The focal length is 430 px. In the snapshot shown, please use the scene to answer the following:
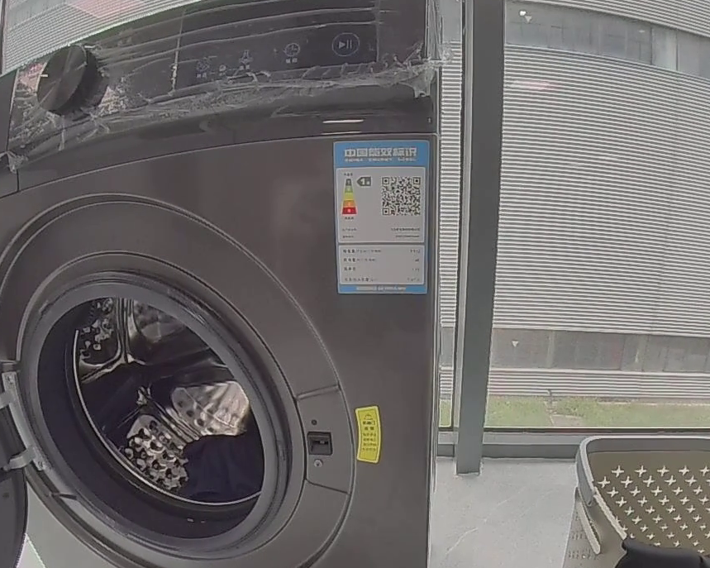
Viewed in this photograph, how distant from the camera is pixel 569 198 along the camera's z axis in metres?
1.02

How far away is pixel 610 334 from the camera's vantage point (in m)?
1.06

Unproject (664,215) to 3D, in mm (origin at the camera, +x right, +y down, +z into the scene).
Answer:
(798, -224, 979)

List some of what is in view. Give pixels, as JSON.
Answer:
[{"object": "drum", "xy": [154, 417]}]

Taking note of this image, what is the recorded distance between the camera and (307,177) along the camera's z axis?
0.32 metres

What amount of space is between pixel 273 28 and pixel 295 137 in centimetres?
8.3

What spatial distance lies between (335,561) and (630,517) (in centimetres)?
50.5

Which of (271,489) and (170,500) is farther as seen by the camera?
(170,500)

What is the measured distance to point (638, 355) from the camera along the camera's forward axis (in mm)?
1054

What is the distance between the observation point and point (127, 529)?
43.6 cm

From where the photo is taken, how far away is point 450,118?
0.97 metres

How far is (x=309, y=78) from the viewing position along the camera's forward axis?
29.4 cm

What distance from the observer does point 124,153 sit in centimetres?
33.8

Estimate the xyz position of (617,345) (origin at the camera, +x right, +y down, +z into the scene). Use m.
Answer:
(0.727, 0.141, 1.059)

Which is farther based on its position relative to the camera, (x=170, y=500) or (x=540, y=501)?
(x=540, y=501)

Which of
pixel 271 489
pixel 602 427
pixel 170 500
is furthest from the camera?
pixel 602 427

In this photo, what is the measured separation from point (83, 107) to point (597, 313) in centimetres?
115.1

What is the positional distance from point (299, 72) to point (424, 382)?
0.24m
